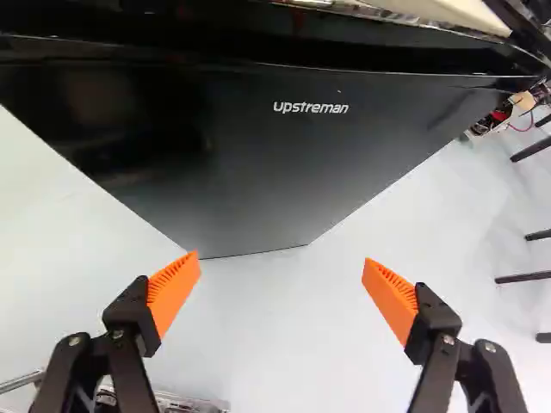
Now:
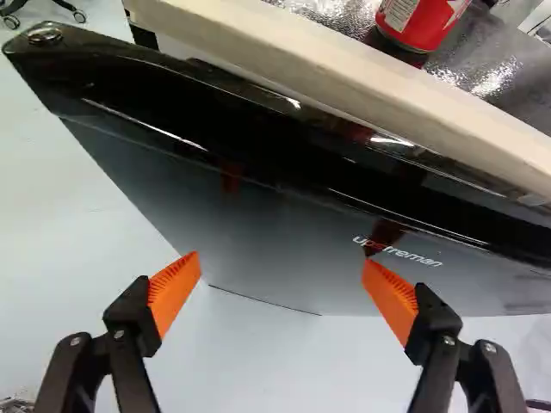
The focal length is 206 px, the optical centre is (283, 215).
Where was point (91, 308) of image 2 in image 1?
[91, 287]
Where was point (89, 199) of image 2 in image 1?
[55, 191]
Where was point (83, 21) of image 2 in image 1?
out of view
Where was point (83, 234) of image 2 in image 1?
[60, 225]
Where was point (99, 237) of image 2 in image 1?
[77, 224]
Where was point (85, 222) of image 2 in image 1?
[58, 213]
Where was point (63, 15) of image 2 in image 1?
out of view
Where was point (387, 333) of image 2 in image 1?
[368, 248]
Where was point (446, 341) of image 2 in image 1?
on the gripper
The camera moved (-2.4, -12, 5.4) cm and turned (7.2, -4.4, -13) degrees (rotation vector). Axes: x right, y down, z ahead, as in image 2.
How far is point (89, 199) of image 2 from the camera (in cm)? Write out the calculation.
Match in image 1: (55, 191)
Lens distortion: too large to triangulate
Depth ≈ 82.5 cm
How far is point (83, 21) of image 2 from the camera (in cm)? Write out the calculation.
Match in image 1: out of view, so can't triangulate
Depth ≈ 129.9 cm
